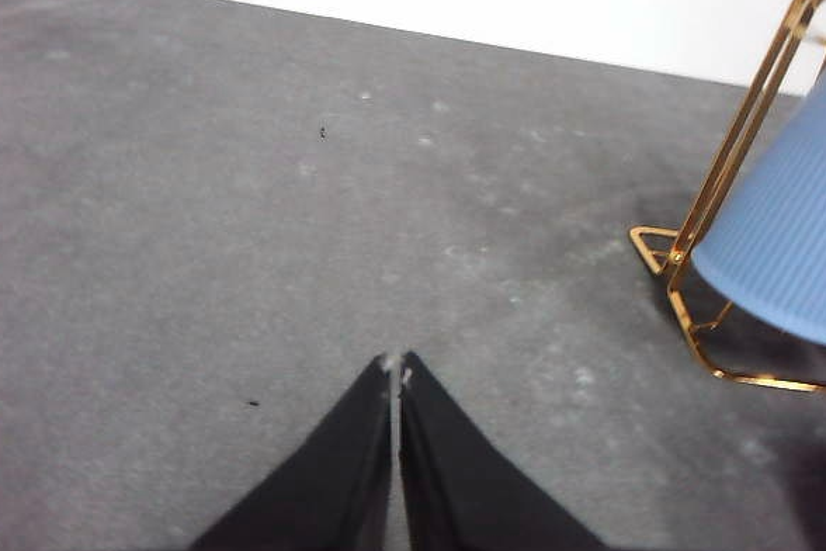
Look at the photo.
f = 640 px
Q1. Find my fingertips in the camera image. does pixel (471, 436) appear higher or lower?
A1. lower

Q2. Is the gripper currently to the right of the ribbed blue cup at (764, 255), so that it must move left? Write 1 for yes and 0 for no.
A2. 0

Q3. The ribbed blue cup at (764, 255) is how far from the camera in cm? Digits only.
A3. 28.5

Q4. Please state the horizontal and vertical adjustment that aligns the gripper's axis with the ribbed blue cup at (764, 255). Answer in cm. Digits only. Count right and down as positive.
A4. 16.3, 4.3

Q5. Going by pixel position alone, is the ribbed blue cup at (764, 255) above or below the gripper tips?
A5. above

